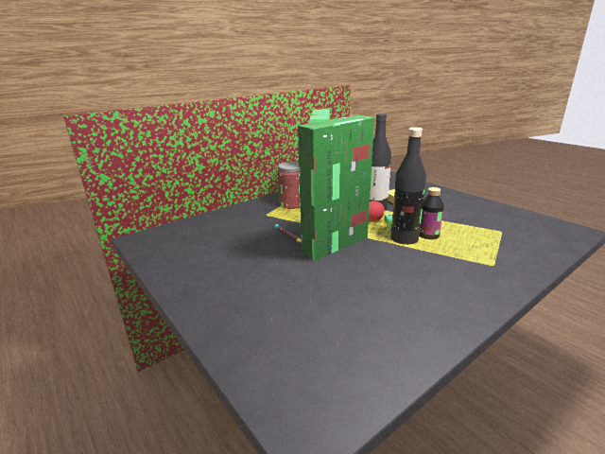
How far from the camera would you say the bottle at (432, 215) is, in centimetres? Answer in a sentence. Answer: From where the picture was taken, the bottle at (432, 215) is about 100.6 cm away.
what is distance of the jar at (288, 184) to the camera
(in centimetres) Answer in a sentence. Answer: The image puts the jar at (288, 184) at a depth of 122.0 cm.
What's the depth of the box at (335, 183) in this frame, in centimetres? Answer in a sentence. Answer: The estimated depth of the box at (335, 183) from the camera is 90.6 cm.
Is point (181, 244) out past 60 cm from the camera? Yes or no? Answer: yes
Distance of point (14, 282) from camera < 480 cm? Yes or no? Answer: yes
